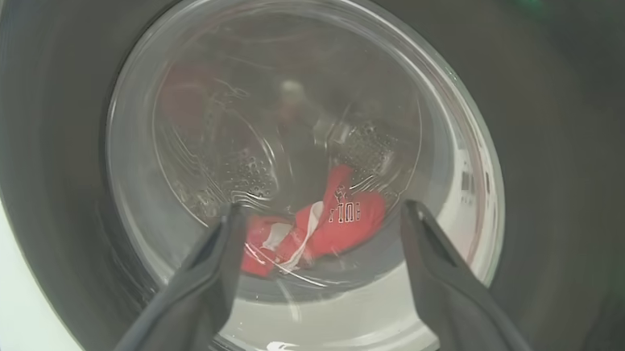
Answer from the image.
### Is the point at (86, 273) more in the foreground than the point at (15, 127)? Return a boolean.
False

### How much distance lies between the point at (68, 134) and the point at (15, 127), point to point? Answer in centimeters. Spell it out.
Four centimetres.

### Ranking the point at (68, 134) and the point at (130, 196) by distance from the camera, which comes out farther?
The point at (130, 196).

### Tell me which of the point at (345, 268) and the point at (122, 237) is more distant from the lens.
The point at (345, 268).

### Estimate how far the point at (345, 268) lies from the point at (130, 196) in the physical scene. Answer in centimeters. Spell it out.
Twenty-four centimetres.

